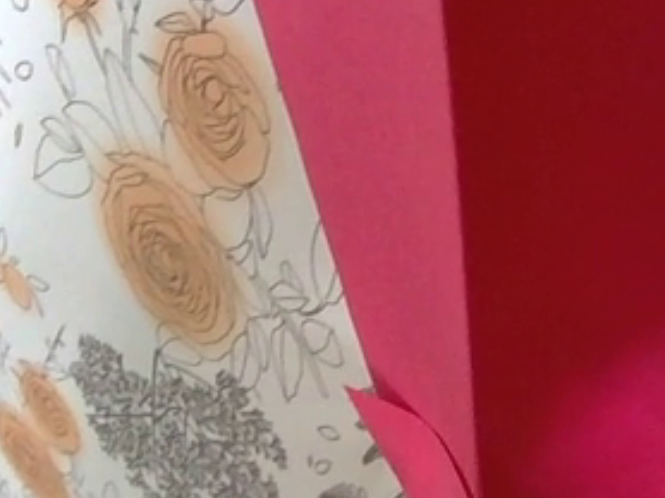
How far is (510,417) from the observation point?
112 millimetres

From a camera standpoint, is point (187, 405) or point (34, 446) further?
point (34, 446)

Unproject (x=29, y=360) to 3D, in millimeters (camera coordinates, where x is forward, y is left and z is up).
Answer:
(265, 80, -30)

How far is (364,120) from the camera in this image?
123mm

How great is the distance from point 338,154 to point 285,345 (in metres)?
0.049

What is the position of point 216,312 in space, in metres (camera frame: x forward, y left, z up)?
(0.183, 0.021, -0.012)

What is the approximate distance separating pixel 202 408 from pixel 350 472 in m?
0.044

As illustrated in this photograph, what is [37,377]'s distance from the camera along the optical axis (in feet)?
0.875

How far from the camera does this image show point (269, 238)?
159 mm

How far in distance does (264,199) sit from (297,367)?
0.033 meters

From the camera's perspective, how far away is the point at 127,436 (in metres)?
0.240

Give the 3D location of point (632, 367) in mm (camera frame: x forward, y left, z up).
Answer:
(104, -34, -14)

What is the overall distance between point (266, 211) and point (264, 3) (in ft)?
0.118

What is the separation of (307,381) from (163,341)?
1.78 inches

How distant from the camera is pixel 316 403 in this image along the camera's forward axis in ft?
0.559

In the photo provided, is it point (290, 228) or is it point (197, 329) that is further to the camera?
point (197, 329)

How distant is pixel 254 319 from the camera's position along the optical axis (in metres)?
0.173

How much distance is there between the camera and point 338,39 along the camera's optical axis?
121 millimetres

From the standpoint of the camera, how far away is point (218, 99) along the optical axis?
0.153m

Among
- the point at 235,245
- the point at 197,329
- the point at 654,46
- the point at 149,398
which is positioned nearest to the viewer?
the point at 654,46

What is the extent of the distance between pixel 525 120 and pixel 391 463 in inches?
3.25

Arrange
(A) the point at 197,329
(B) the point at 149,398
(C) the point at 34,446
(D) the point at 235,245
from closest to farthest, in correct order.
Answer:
(D) the point at 235,245 < (A) the point at 197,329 < (B) the point at 149,398 < (C) the point at 34,446
